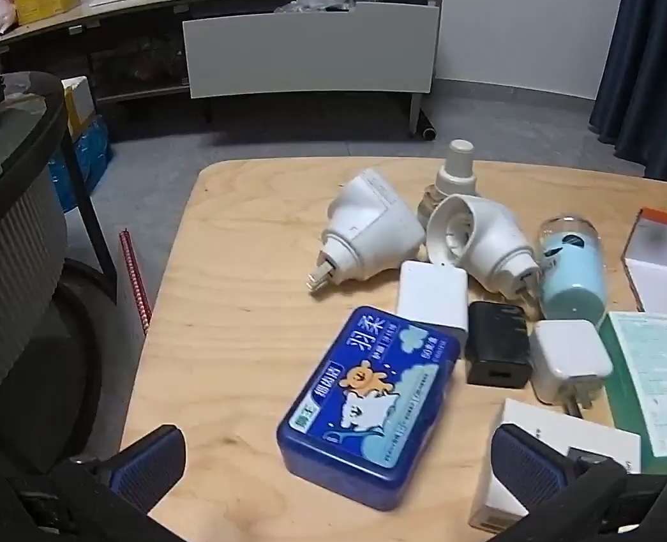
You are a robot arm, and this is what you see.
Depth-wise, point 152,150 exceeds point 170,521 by 109 centimeters.
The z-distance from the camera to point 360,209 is 29 centimeters.
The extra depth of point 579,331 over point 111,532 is 18 centimeters.
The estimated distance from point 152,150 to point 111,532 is 136 centimeters.
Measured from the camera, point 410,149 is 129 centimeters away.
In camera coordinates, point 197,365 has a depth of 26 centimeters.
